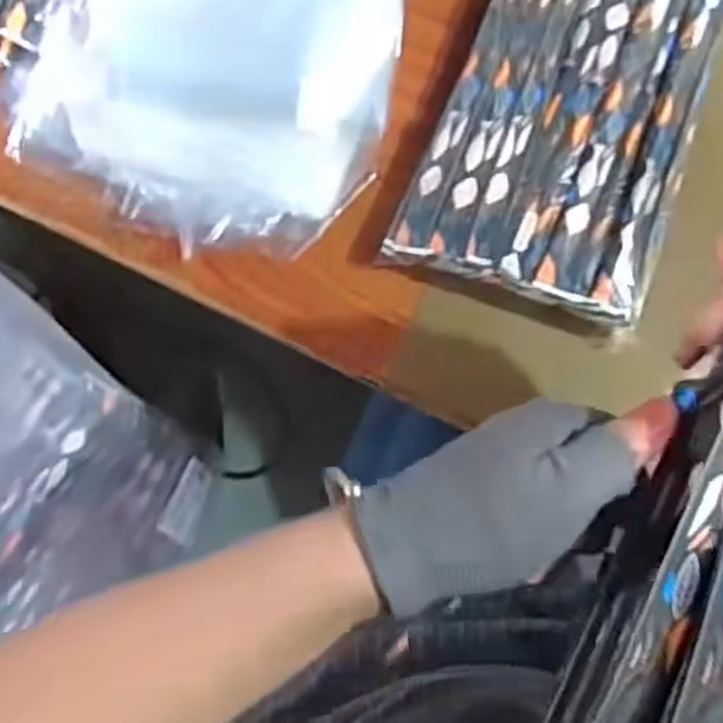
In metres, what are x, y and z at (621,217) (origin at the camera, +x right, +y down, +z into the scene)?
(0.157, -0.087, 0.472)

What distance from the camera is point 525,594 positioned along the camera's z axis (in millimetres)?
507

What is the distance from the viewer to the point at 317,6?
51.8 centimetres

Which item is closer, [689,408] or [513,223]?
[689,408]

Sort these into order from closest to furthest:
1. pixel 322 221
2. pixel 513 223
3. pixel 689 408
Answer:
pixel 689 408 → pixel 513 223 → pixel 322 221

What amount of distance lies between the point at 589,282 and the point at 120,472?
1.426 feet

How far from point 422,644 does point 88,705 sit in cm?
19.8

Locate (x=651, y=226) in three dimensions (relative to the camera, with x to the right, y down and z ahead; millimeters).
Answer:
(177, -83, 479)

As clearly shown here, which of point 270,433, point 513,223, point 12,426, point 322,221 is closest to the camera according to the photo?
point 513,223

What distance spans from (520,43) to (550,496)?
0.322 meters

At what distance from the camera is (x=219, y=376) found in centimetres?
106.6

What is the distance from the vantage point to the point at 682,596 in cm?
29.3

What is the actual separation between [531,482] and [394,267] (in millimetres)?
249

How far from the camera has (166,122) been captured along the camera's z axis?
1.691ft

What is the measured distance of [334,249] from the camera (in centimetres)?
52.9

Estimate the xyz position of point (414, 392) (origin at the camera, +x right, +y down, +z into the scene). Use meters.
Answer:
(0.034, 0.017, 0.506)

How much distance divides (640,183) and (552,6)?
13.0 centimetres

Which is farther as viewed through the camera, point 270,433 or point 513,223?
point 270,433

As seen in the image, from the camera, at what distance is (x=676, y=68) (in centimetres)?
48.4

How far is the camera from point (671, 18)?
1.601ft

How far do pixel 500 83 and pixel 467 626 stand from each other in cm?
32.8

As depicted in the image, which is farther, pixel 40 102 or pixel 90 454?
pixel 90 454

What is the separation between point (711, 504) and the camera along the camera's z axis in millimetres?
291
